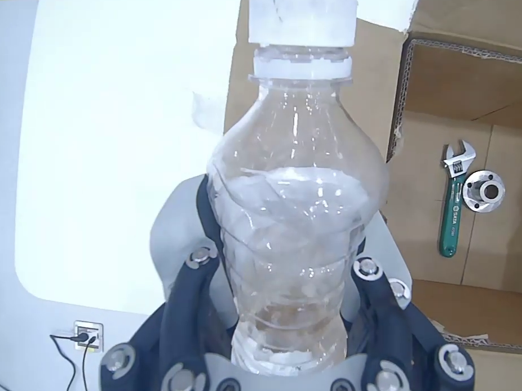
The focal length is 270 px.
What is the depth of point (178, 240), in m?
0.095
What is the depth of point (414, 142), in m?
0.355
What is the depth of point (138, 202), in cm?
36.0
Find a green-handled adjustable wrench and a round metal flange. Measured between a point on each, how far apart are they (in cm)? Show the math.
Green-handled adjustable wrench: at (457, 165), depth ~ 34.7 cm
Round metal flange: at (485, 190), depth ~ 34.9 cm
Difference in the image plane ~ 5.1 cm
Depth difference = 34.9 - 34.7 = 0.2 cm
Straight-line distance = sqrt(difference in the image plane**2 + depth difference**2) = sqrt(5.1**2 + 0.2**2) = 5.1 cm
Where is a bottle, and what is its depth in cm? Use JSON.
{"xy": [296, 181], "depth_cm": 8.4}
